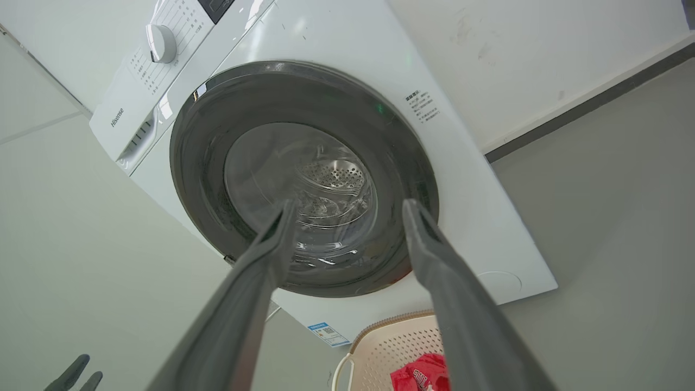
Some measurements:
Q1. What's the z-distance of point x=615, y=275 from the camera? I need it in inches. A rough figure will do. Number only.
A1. 20

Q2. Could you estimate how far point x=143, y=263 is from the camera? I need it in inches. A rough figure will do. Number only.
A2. 43

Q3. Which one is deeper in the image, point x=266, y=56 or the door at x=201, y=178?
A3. door at x=201, y=178

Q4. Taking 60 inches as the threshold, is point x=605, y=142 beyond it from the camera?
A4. no

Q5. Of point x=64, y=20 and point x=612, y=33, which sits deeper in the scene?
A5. point x=64, y=20

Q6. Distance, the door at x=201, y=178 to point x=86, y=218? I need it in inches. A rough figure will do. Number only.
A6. 36

